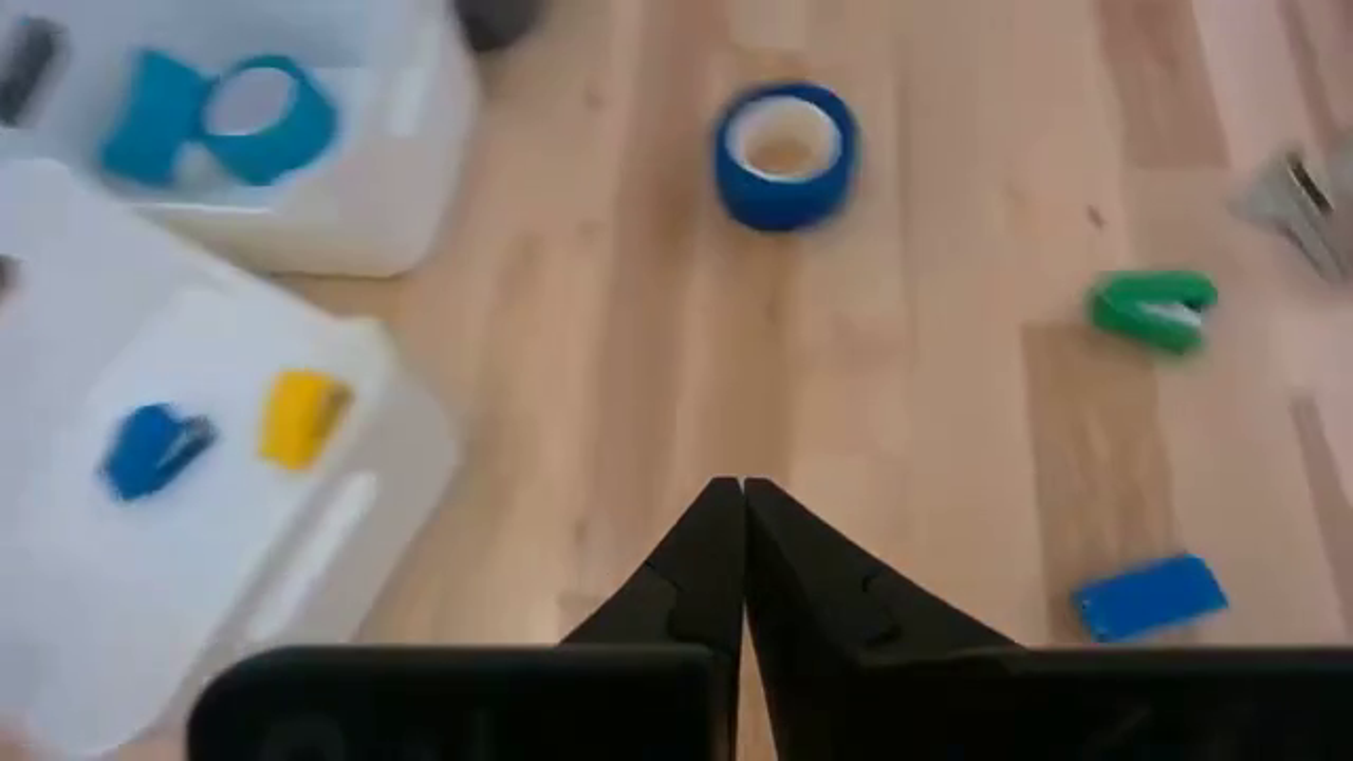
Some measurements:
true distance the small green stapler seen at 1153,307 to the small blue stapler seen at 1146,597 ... 0.108 meters.
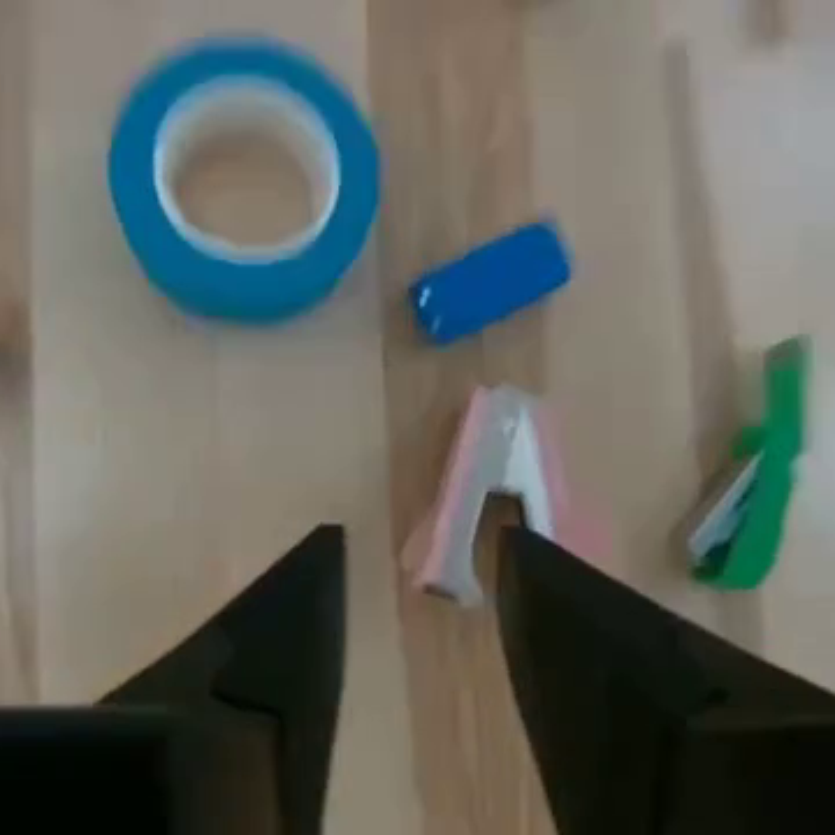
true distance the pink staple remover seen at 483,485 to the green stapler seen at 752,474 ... 0.077 meters.
